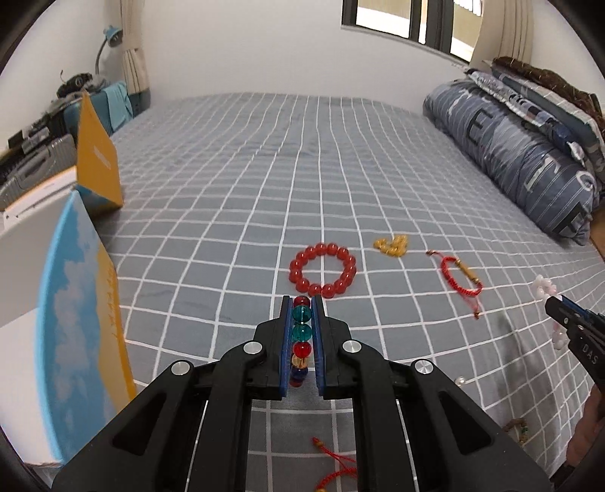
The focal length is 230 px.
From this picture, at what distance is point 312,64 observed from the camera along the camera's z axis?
793mm

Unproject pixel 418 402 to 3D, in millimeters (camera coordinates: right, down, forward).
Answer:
(35, 45, 51)

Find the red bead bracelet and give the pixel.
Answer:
(323, 275)

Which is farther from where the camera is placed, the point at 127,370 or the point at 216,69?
the point at 216,69

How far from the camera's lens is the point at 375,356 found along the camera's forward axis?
7.0 centimetres

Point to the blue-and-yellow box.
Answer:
(76, 322)

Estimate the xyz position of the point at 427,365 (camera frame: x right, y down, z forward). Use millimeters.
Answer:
(42, 39, 62)

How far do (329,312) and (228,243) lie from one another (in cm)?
14.3

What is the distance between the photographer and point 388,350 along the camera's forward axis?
0.181 metres

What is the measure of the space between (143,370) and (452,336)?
11.57 inches

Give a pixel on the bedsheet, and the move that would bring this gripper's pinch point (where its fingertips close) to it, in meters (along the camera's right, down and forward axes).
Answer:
[235,211], offset (-0.094, -0.088, 0.191)

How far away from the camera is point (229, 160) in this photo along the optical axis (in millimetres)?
475

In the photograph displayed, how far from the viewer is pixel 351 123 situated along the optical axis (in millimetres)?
732

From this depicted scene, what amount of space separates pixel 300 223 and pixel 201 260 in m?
0.138

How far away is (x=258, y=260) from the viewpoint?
0.255 metres

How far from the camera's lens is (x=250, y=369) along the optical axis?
0.069 metres

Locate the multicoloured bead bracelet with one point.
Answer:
(302, 333)

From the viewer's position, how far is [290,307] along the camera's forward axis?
0.116 metres

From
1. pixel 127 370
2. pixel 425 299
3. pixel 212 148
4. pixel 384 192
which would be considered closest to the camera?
pixel 127 370

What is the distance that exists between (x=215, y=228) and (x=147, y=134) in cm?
67.3

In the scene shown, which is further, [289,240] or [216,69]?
[216,69]
